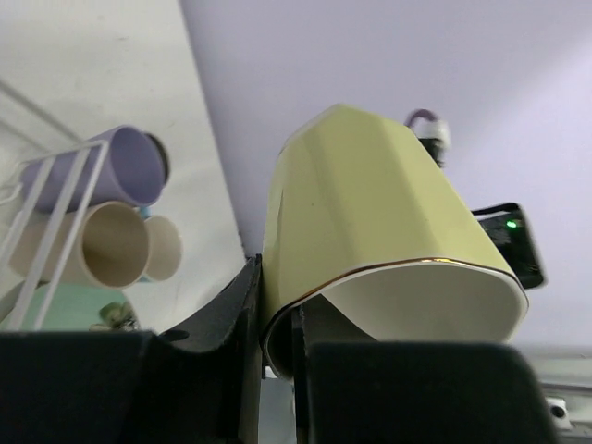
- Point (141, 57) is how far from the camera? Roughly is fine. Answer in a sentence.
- Seen from the camera, point (141, 57) lies at a depth of 58 cm.
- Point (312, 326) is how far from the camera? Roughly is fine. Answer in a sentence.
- Seen from the camera, point (312, 326) lies at a depth of 8 cm.
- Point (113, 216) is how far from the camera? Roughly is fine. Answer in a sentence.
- Seen from the camera, point (113, 216) lies at a depth of 38 cm.
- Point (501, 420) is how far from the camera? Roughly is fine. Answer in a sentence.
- Seen from the camera, point (501, 420) lies at a depth of 3 cm.
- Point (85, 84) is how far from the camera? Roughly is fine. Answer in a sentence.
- Seen from the camera, point (85, 84) lies at a depth of 48 cm.
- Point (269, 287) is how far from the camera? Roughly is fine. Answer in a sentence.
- Seen from the camera, point (269, 287) lies at a depth of 11 cm.
